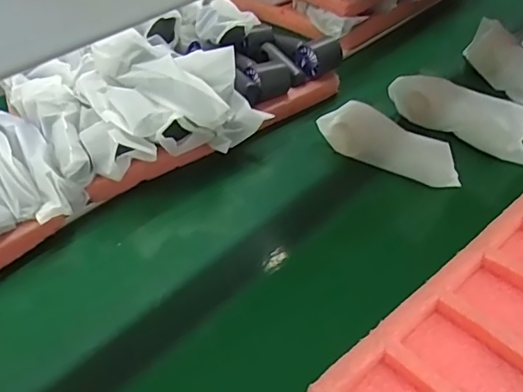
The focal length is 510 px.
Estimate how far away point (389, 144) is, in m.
0.66
